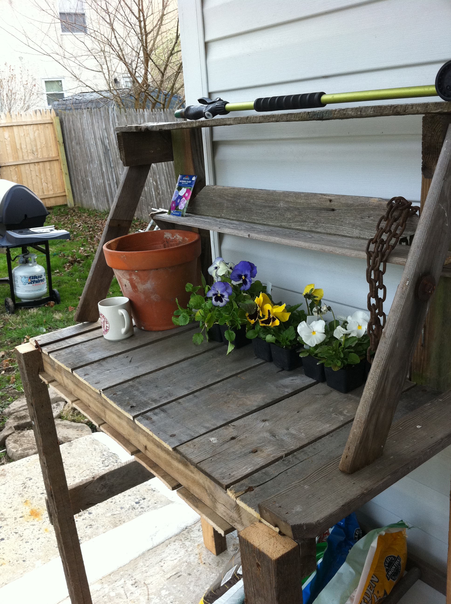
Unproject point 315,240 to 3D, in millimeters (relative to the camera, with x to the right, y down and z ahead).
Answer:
(210, -144, 1246)

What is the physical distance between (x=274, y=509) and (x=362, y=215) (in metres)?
0.71

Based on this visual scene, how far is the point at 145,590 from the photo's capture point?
6.30ft

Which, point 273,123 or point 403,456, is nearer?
point 403,456

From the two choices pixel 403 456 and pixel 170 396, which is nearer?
pixel 403 456

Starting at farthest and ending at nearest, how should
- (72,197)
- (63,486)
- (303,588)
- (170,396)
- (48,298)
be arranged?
(72,197) → (48,298) → (63,486) → (303,588) → (170,396)

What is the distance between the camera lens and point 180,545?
2.13 metres

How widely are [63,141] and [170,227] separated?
715cm

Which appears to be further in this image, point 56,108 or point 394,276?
point 56,108

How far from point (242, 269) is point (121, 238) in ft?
1.50

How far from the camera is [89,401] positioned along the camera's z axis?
55.7 inches

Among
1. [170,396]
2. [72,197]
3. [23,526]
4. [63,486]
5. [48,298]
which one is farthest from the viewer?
[72,197]

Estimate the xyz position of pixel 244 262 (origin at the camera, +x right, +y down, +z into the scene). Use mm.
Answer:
(52, -110, 1468)

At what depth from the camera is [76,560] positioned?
1767 mm

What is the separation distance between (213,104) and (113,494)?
1240 millimetres

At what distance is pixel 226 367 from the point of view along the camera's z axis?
1.37 m

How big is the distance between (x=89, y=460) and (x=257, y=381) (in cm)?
170

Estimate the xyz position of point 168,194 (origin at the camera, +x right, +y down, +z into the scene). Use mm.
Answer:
(-659, -1243, 6199)

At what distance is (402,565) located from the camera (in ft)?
4.87

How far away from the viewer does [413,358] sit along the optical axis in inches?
48.2

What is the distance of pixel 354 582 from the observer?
56.0 inches

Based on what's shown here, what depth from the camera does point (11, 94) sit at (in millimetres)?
10727

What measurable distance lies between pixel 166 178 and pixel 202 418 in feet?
17.2
